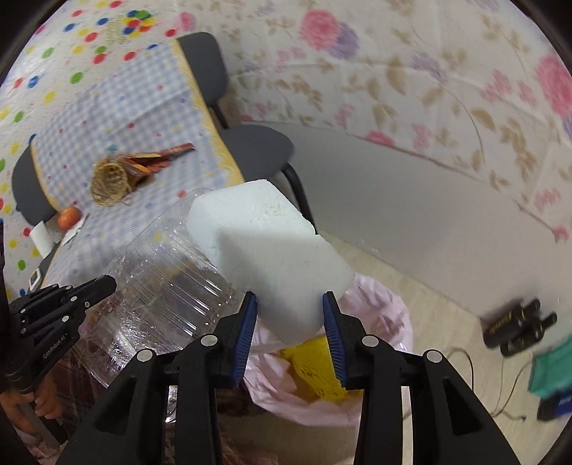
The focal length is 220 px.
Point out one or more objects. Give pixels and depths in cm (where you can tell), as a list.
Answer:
- pink bag [341, 413]: 24.8 cm
- floral wall [429, 107]: 29.1 cm
- white foam block [268, 250]: 12.6 cm
- apple [69, 218]

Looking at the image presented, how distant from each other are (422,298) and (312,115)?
0.629m

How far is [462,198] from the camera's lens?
35.6cm

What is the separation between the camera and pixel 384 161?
17.99 inches

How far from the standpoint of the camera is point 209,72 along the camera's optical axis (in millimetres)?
441

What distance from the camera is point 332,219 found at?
76.5 centimetres

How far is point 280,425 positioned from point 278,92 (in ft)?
2.996

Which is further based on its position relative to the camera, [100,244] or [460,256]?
[460,256]

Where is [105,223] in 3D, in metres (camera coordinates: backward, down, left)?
(-0.307, -0.039, 0.345)

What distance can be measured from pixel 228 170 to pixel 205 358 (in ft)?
1.001

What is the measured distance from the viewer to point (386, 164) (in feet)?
1.498

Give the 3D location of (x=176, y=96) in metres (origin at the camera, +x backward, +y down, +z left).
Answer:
(-0.441, -0.401, 0.304)

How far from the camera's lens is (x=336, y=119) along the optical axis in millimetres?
467

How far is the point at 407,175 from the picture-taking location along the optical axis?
43.5 cm

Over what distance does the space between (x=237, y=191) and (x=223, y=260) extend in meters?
0.046

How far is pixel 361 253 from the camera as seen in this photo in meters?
0.748

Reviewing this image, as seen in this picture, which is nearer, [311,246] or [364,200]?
[311,246]

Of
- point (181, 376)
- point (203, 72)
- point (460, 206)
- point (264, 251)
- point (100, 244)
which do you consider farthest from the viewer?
point (203, 72)
